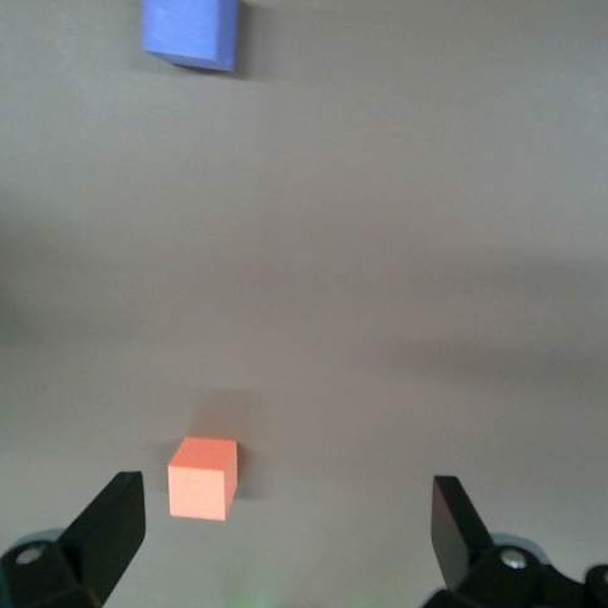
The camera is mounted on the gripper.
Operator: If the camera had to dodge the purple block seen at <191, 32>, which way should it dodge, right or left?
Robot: Right
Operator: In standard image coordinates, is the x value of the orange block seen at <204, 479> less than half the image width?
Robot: Yes
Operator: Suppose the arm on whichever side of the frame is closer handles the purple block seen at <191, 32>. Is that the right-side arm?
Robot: No
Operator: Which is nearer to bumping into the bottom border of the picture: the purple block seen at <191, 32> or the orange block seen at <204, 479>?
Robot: The orange block
